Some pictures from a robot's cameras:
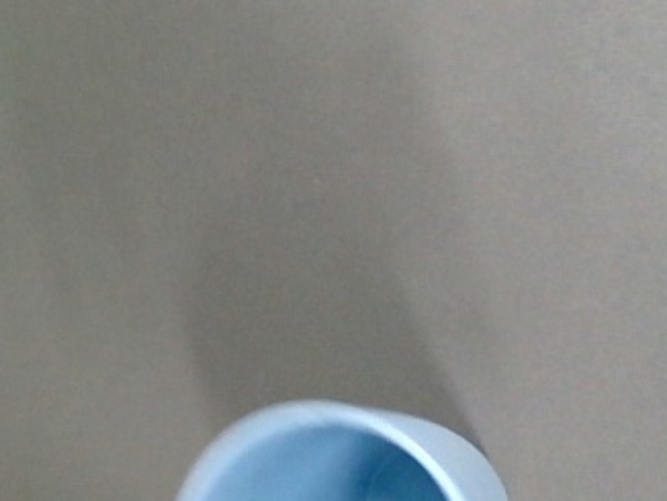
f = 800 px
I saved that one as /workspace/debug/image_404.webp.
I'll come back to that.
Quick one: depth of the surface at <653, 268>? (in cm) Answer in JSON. {"estimate_cm": 26.0}
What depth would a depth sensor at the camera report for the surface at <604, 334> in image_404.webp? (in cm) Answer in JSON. {"estimate_cm": 26.1}
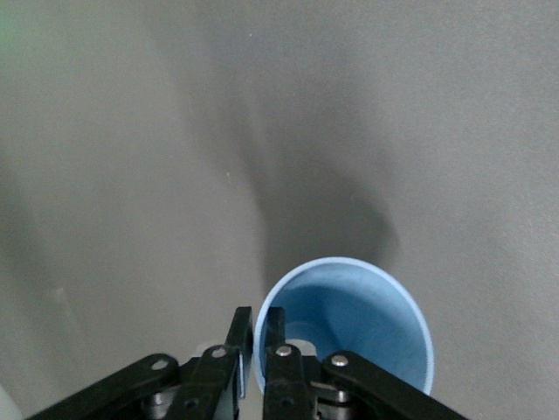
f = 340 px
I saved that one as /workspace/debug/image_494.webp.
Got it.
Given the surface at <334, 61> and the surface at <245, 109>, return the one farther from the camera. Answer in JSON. {"estimate": "surface at <245, 109>"}
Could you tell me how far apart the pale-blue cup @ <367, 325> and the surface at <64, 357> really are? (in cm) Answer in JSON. {"estimate_cm": 43.1}
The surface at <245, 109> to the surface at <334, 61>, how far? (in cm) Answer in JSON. {"estimate_cm": 6.5}
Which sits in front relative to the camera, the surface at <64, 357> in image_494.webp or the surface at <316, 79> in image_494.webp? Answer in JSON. {"estimate": "surface at <316, 79> in image_494.webp"}
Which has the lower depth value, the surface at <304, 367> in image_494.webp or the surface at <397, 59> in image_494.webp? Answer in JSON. {"estimate": "surface at <304, 367> in image_494.webp"}
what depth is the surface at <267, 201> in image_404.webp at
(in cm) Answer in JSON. {"estimate_cm": 30.7}
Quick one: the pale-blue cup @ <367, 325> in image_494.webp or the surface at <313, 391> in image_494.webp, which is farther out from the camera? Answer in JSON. {"estimate": "pale-blue cup @ <367, 325> in image_494.webp"}
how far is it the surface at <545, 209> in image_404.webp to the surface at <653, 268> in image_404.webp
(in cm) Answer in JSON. {"estimate_cm": 4.1}
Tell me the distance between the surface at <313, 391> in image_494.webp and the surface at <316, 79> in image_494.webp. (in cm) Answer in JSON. {"estimate_cm": 16.3}
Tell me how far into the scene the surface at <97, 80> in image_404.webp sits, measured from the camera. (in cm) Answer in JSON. {"estimate_cm": 33.7}
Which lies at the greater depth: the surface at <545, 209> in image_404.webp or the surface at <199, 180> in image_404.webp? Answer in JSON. {"estimate": "surface at <199, 180> in image_404.webp"}
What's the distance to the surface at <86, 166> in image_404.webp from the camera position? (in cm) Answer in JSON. {"estimate_cm": 33.4}
